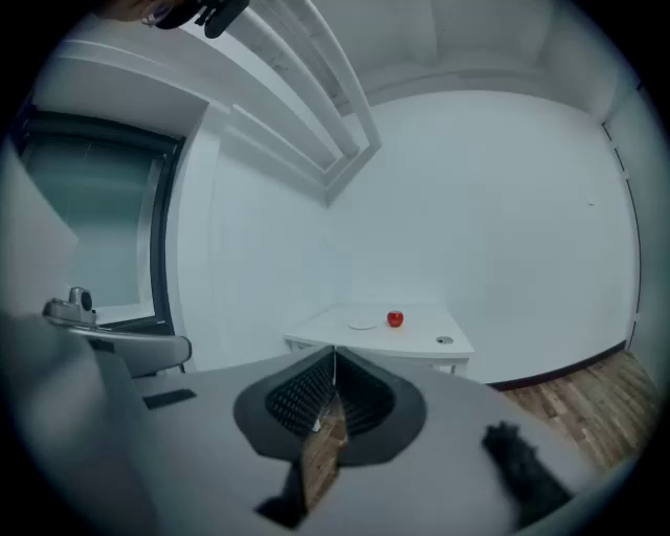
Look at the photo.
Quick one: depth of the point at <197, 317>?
The point at <197, 317> sits 42 cm from the camera.

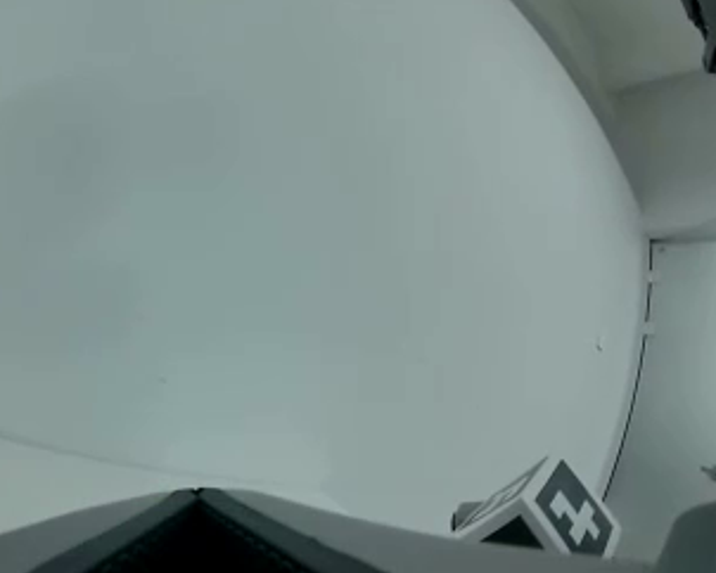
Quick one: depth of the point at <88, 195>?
The point at <88, 195> sits 41 cm from the camera.

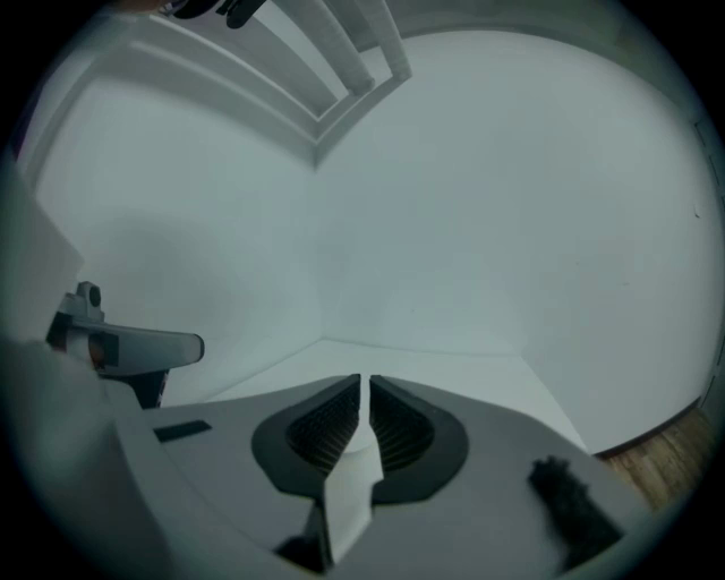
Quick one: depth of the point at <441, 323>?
The point at <441, 323> sits 55 cm from the camera.

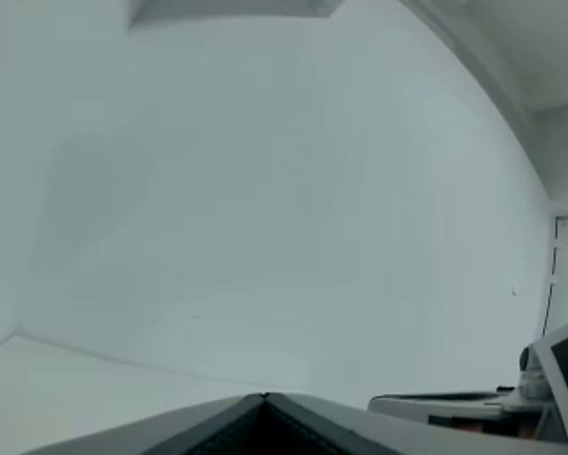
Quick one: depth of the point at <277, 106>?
The point at <277, 106> sits 76 cm from the camera.

